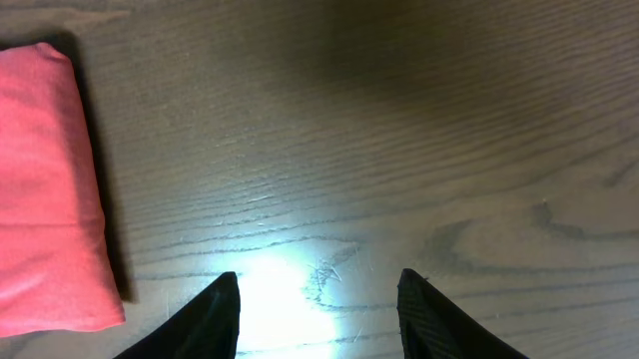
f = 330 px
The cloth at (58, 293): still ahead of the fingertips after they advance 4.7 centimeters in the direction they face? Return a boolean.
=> True
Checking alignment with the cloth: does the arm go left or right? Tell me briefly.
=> The cloth? left.
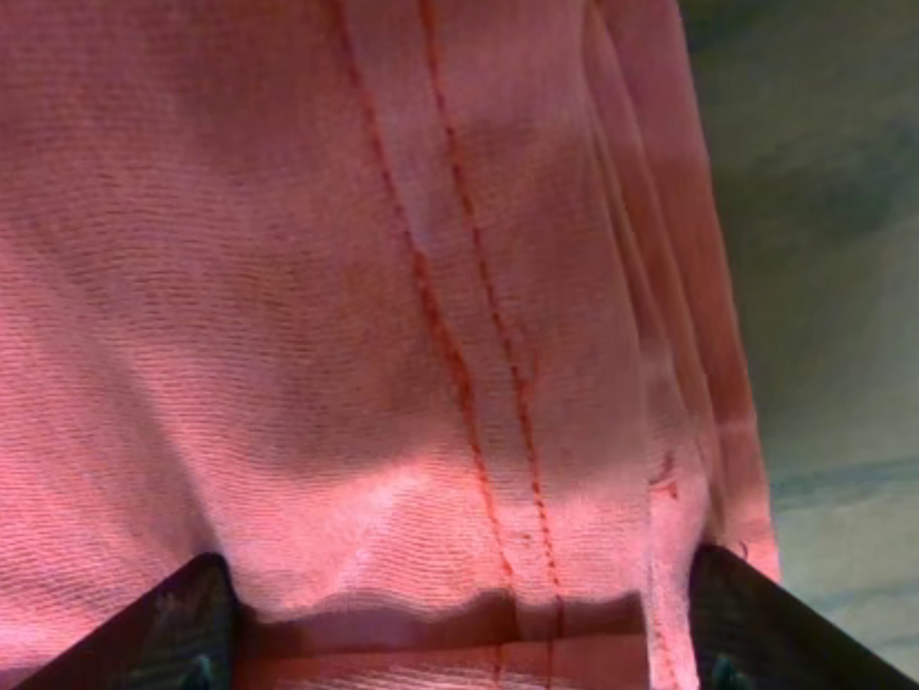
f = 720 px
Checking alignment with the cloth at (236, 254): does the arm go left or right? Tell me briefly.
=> The cloth at (236, 254)? left.
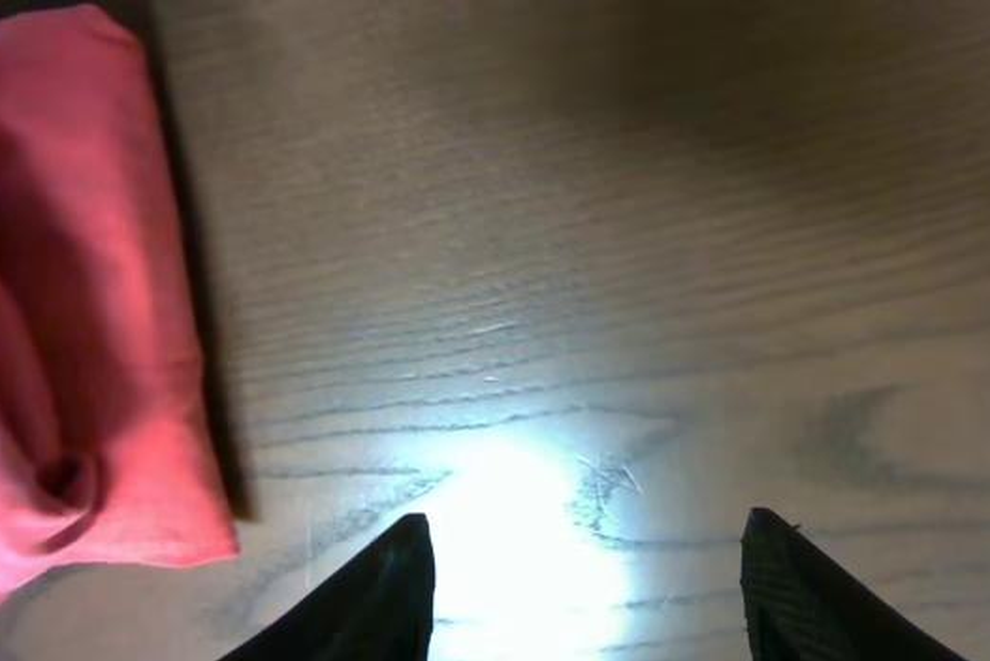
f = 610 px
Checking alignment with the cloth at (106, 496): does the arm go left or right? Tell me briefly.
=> The cloth at (106, 496)? left.
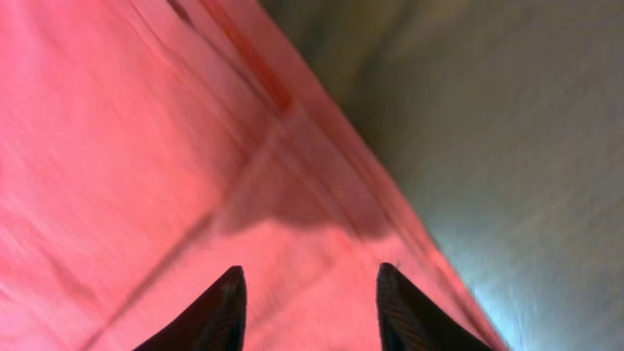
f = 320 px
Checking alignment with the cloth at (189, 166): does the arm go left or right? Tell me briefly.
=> The cloth at (189, 166)? left.
